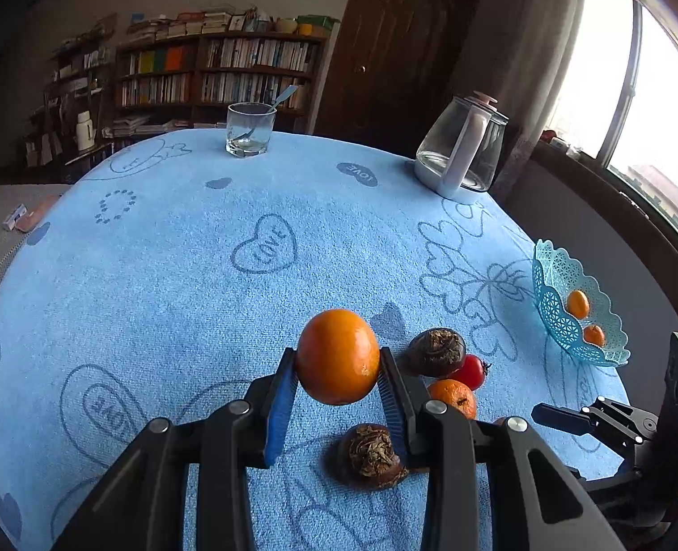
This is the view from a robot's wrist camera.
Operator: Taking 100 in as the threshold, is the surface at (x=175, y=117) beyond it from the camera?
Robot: No
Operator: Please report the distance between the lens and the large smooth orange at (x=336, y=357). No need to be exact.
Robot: About 4 in
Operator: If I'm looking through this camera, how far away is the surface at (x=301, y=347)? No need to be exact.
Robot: About 4 in
